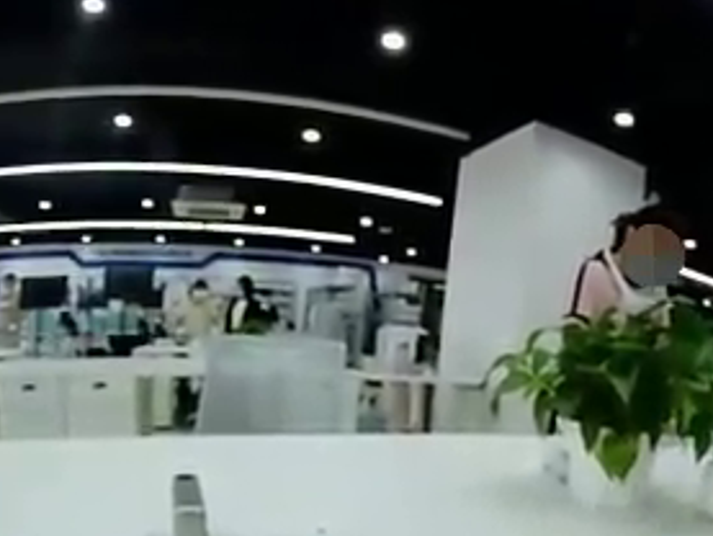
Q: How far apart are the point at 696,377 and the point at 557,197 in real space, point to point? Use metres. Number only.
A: 2.75
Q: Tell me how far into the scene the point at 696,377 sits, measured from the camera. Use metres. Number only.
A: 0.65
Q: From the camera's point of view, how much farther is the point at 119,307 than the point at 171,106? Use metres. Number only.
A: 1.01
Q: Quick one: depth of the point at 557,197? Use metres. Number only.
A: 3.22
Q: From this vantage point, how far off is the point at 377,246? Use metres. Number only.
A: 5.53
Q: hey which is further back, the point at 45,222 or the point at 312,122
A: point at 45,222
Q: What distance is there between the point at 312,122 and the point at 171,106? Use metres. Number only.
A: 1.18
